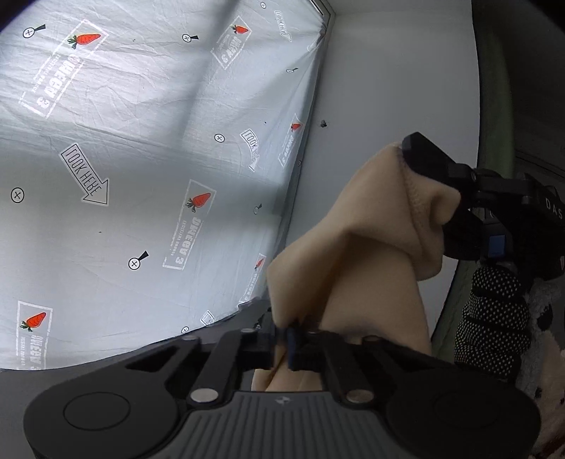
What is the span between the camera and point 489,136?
597 mm

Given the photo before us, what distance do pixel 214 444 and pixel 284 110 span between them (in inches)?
39.50

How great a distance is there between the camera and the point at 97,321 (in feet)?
1.545

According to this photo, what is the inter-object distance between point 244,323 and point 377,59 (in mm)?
1251

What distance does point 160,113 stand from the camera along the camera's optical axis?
48.5 centimetres

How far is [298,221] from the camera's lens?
1085 mm

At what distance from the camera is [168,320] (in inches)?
26.36

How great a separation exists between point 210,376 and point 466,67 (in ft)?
3.933

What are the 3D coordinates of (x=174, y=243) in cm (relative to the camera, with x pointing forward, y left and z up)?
(59.6, 26.4, 3.2)

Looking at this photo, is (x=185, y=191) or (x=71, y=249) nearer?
(x=71, y=249)

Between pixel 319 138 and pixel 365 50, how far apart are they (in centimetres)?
50.8

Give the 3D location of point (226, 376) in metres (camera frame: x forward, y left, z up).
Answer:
(0.070, 0.017, -0.035)

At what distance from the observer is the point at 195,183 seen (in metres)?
0.603

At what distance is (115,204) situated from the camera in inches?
17.68

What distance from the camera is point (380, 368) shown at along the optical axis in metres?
0.074

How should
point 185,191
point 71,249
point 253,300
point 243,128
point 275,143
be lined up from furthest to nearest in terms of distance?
point 253,300 → point 275,143 → point 243,128 → point 185,191 → point 71,249

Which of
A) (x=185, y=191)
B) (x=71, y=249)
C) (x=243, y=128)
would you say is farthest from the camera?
(x=243, y=128)

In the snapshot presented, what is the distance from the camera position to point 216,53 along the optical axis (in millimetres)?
539

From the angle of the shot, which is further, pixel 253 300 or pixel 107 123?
pixel 253 300

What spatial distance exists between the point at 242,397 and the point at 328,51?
138.3 centimetres

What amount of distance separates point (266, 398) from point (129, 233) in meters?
0.543

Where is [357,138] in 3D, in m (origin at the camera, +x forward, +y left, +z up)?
(0.931, -0.296, 0.468)

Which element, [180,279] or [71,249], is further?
[180,279]
